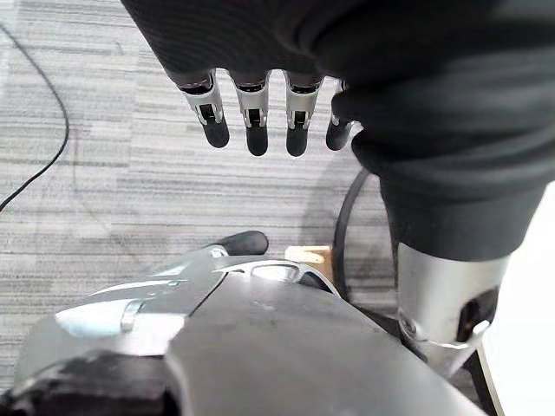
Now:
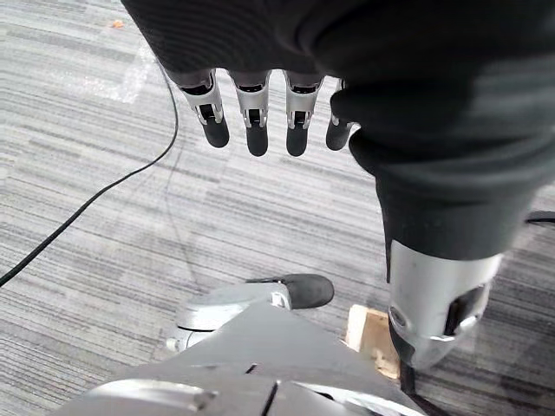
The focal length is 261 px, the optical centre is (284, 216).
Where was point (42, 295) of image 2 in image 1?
out of view
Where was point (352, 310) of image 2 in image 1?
[287, 252]
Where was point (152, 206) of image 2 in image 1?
[61, 209]
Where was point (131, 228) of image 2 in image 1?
[44, 237]
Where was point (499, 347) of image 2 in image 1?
hidden
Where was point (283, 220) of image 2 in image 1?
[205, 189]
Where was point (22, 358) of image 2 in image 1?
out of view
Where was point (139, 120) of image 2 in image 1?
[15, 118]
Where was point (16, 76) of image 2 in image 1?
out of view
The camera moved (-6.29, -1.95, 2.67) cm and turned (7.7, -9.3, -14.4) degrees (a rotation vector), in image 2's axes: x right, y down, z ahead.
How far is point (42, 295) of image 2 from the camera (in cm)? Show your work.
Same point in image 1: out of view, so can't triangulate
Depth by eye ~ 52.6 cm
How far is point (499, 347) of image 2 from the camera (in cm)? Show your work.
Same point in image 1: hidden, so can't triangulate
Depth by eye ~ 50.1 cm
